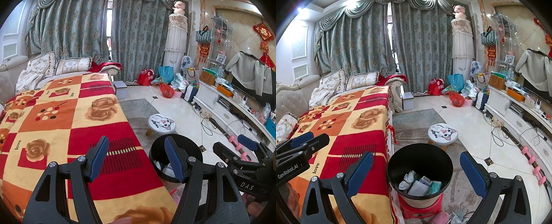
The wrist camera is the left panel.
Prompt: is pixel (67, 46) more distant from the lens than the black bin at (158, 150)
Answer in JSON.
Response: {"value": true}

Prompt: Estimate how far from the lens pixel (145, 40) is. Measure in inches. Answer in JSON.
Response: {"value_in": 74.2}

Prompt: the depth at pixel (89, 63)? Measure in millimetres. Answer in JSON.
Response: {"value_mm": 1430}

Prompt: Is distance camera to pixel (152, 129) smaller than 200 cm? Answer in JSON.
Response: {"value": true}

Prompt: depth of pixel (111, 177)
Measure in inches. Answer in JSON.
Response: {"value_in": 9.1}

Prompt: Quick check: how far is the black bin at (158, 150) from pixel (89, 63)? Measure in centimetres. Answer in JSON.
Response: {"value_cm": 160.6}

